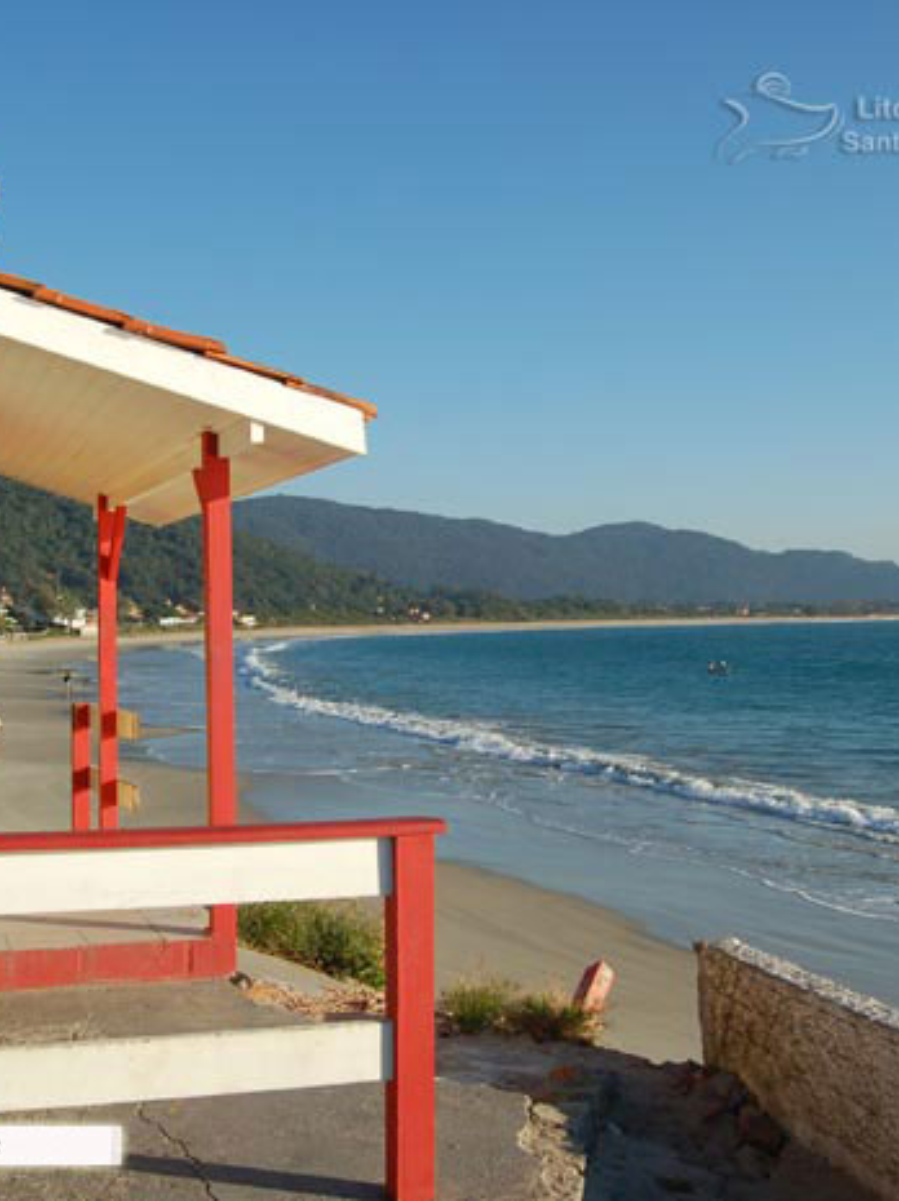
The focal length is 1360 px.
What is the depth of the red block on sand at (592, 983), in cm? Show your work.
Edges: (603, 959), (583, 1012)
True size ≈ 34.6 cm
Apparent size = √((603 − 583)² + (1012 − 959)²) = 57 px
Depth = focal length × true size / apparent size = 1360 × 34.6 / 57 = 825.5 cm
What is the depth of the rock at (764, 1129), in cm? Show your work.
Edges: (737, 1112), (784, 1148)
True size ≈ 22.5 cm
Apparent size = √((784 − 737)² + (1148 − 1112)²) = 59 px
Depth = focal length × true size / apparent size = 1360 × 22.5 / 59 = 518.6 cm
